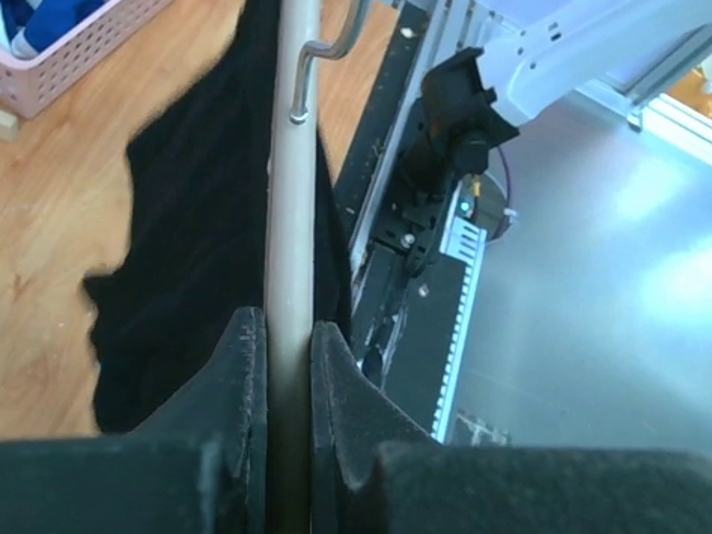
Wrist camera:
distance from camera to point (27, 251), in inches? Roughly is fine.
19 in

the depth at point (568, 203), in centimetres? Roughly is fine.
75 cm

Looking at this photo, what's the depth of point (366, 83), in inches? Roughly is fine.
28 in

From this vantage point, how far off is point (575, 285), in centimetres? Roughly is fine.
71 cm

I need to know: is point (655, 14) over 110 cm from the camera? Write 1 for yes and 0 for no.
0

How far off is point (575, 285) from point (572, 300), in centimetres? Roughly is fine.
2 cm

